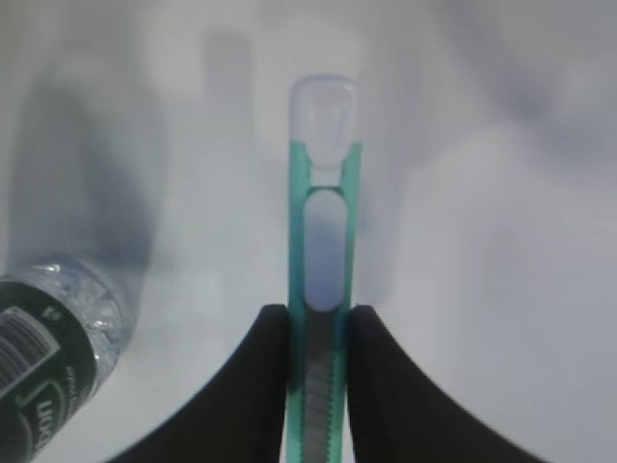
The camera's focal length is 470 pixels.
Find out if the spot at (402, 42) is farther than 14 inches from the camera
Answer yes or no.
No
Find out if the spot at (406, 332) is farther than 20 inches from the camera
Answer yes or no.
No
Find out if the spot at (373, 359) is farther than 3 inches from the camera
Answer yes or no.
Yes
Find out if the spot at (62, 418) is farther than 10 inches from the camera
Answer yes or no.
No
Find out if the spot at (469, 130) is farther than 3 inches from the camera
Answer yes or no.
Yes
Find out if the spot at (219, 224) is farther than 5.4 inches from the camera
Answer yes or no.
Yes
